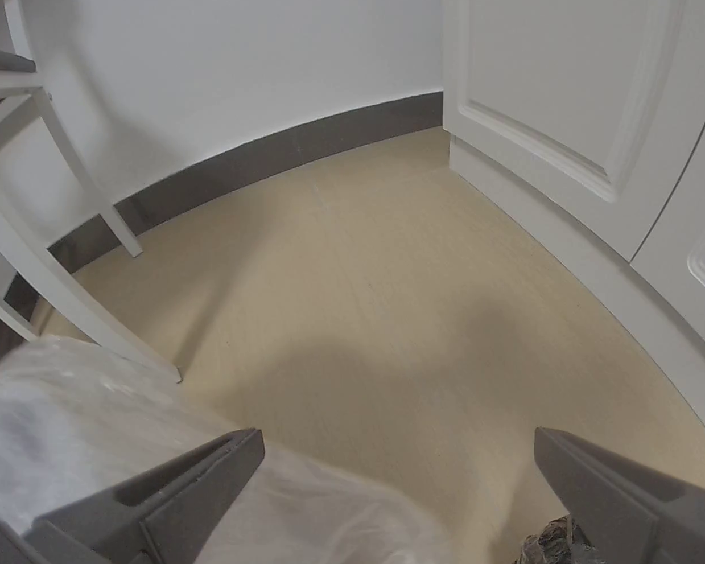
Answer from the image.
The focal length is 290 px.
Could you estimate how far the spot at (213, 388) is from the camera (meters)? About 0.342 m
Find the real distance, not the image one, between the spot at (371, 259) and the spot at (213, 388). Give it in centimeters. About 27.5 cm
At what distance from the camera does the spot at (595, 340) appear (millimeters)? About 280 mm
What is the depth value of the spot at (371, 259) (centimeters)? About 43.2 cm
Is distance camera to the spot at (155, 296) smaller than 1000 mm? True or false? True
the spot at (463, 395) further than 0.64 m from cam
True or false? False
